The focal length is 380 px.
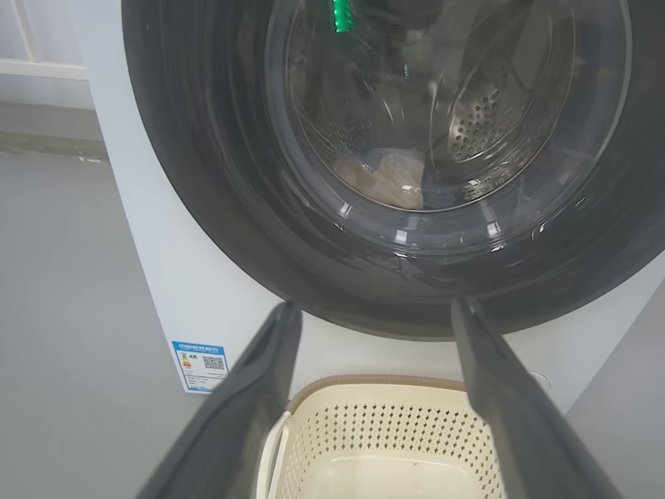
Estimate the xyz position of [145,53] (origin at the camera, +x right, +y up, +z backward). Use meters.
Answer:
(-0.128, 0.135, -0.273)

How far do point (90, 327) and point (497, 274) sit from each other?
68.5 centimetres

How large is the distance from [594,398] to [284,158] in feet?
2.033

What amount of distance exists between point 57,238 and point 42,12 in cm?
53.0

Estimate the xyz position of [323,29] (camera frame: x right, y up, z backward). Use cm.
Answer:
(-0.8, 17.0, -28.9)

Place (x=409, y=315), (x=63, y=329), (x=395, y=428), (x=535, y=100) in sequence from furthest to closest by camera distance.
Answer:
(x=63, y=329)
(x=395, y=428)
(x=409, y=315)
(x=535, y=100)

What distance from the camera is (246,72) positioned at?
0.310m

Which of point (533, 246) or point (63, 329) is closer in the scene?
point (533, 246)

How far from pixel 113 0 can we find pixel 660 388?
0.899 metres

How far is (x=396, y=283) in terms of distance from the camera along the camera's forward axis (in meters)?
0.375

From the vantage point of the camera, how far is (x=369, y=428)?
1.652 ft

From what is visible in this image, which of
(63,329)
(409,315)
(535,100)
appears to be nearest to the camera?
(535,100)

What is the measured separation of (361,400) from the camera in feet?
1.570

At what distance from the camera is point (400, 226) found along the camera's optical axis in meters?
0.371

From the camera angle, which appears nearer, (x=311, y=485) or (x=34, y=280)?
(x=311, y=485)

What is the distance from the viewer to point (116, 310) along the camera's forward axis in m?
0.741

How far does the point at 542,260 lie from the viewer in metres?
0.340

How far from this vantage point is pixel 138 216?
1.317ft

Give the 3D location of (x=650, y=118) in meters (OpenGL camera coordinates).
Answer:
(0.248, 0.102, -0.259)

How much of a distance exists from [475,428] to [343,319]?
9.80 inches

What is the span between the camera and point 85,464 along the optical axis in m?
0.517

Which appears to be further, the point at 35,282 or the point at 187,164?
the point at 35,282

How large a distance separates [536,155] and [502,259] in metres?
0.104
